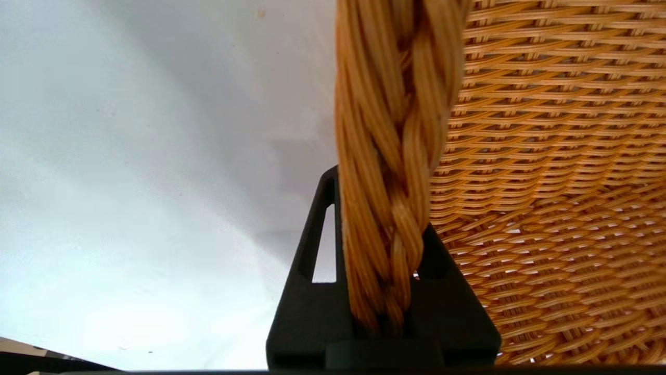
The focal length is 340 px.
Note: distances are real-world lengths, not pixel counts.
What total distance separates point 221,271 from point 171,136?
0.273 ft

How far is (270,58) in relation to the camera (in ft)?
0.399

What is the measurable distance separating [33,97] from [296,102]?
0.089m

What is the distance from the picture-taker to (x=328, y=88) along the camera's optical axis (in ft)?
0.439

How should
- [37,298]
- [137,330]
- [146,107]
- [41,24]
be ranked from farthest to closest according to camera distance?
[137,330]
[37,298]
[146,107]
[41,24]

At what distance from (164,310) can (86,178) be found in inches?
3.72

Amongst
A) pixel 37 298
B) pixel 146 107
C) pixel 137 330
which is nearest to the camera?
pixel 146 107

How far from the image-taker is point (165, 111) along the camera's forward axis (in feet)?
0.408

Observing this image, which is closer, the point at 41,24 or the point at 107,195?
the point at 41,24

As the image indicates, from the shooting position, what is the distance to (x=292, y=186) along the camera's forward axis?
159 millimetres

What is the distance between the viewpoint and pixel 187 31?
11.0 centimetres

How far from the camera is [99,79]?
11.3 cm

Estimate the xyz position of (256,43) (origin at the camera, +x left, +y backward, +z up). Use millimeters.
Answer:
(29, -118, 52)

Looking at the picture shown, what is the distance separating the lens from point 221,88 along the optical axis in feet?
0.408

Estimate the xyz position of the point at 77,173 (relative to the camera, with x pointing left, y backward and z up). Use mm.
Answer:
(102, -131, 7)

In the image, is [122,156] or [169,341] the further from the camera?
[169,341]

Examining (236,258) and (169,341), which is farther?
(169,341)

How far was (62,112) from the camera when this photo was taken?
0.116m

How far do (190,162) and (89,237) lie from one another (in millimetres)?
61

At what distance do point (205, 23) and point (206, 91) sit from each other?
23 millimetres

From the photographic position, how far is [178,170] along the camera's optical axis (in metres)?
0.140

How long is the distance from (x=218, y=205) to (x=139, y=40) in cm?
7.3

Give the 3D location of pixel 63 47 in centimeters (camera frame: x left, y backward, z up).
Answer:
(8.7, -10.5, 4.6)
